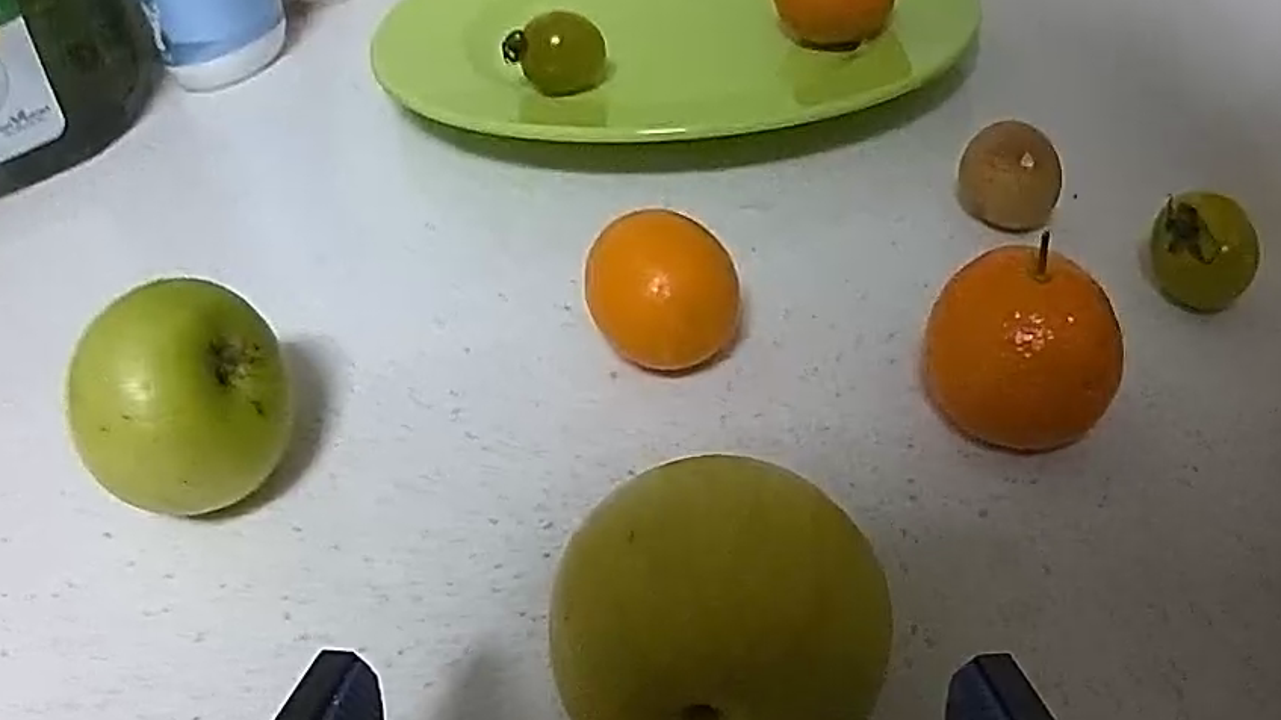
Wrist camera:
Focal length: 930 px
Supposing the image were spun a quarter turn twice, would the green apple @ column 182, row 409 lie to the left or right of the orange @ column 660, row 286?
A) right
B) left
-> A)
Which object has less sideways clearance from the picture's right border, the green apple or the orange @ column 660, row 286?
A) the orange
B) the green apple
-> A)
If the robot must leave behind whichever item appears nearer the bottom of the photo, which of the big yellow-green fruit @ column 719, row 626 or the green apple does it take?
A) the green apple
B) the big yellow-green fruit
-> A)
